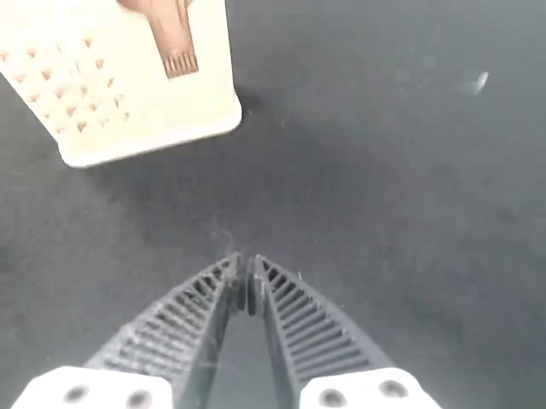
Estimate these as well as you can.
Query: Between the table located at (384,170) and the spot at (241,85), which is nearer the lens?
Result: It's the table located at (384,170).
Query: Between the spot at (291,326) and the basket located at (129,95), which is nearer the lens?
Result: It's the spot at (291,326).
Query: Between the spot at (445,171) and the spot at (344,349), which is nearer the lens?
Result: It's the spot at (344,349).
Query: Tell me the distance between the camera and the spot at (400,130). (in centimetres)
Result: It's 28.3 centimeters away.
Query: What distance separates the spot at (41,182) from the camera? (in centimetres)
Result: 27.5 centimeters, roughly.
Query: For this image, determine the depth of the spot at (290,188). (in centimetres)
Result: It's about 26.6 centimeters away.
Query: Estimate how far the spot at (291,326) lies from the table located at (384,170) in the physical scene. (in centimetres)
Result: Around 19.5 centimeters.
